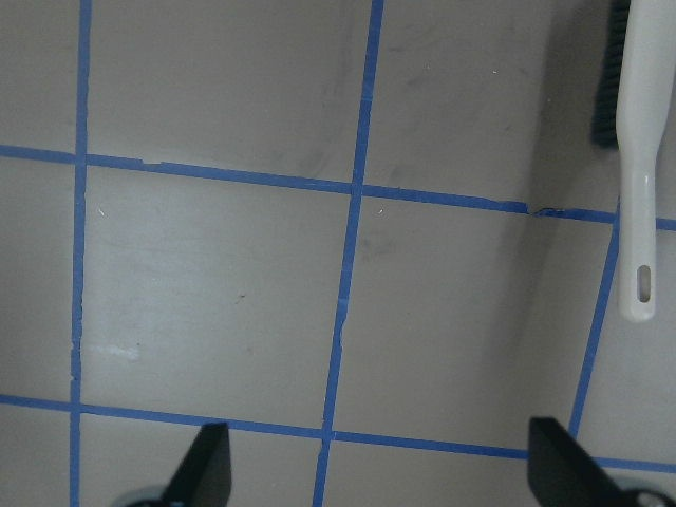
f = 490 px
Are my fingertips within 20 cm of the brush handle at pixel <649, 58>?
no
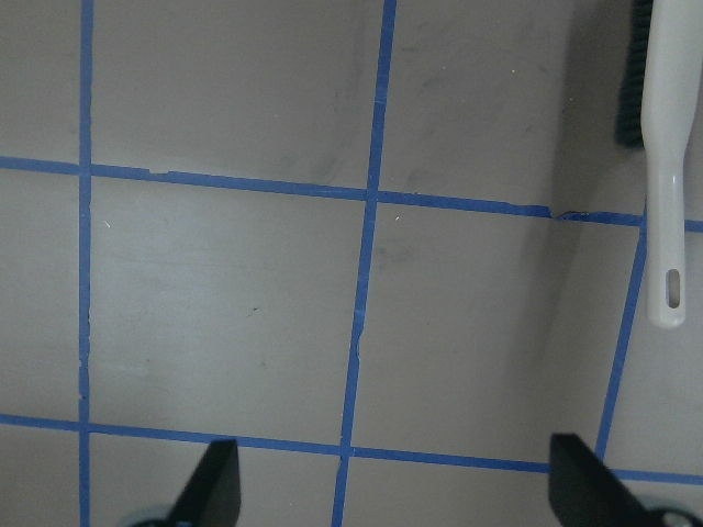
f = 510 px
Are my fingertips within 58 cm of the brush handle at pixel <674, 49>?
yes
